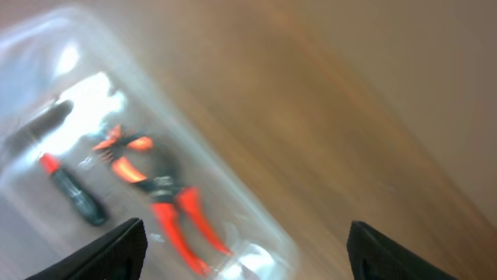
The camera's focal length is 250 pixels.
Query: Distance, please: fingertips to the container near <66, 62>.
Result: 36.5 centimeters.
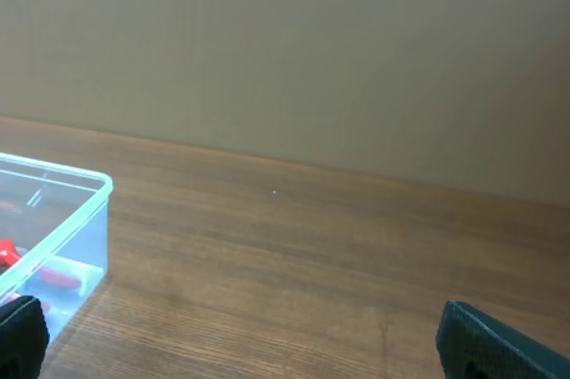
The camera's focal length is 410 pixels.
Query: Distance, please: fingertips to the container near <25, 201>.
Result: 34.2 centimeters.
